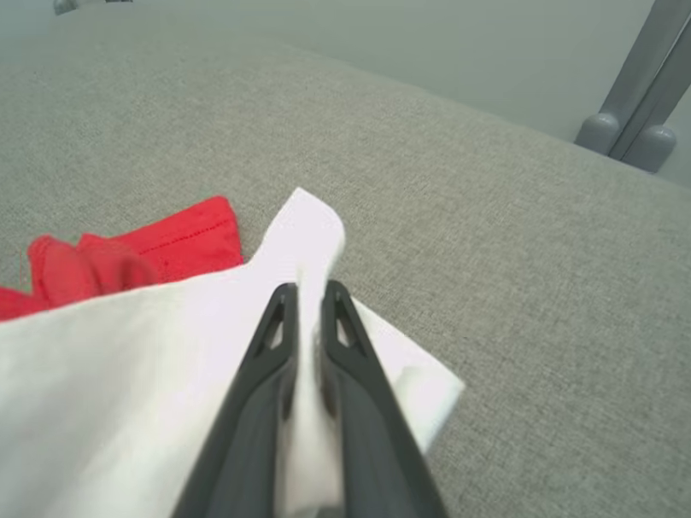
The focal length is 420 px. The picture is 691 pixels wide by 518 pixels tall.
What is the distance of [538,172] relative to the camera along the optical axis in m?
0.257

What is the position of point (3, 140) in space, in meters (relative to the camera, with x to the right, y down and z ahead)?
(-0.240, -0.084, 0.267)

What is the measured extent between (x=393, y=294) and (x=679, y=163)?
0.501m

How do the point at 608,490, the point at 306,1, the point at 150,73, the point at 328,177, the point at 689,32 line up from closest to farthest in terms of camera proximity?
the point at 608,490, the point at 328,177, the point at 150,73, the point at 689,32, the point at 306,1

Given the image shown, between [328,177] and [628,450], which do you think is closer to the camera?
[628,450]

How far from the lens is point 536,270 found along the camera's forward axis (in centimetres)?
20.9

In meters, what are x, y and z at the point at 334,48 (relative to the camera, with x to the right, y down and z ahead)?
(-0.017, -0.326, 0.650)

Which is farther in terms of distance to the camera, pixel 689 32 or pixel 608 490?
pixel 689 32

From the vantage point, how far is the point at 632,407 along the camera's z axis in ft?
0.562

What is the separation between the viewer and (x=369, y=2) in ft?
1.885

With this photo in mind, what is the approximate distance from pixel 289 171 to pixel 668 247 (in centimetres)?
20.0

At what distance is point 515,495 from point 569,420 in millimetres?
37

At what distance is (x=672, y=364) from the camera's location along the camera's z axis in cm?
18.4

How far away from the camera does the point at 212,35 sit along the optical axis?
36.5cm

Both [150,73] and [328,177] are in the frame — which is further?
[150,73]

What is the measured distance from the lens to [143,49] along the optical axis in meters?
0.346

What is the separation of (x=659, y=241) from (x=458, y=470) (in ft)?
0.541

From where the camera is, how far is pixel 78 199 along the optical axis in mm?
230

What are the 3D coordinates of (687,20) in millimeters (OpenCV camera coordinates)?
(326, -229, 426)

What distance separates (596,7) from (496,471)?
0.495 meters

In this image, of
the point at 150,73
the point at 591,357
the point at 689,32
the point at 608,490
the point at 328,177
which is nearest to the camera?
the point at 608,490

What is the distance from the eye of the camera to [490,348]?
182 millimetres

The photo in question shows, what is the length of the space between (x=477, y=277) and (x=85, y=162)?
0.791 ft
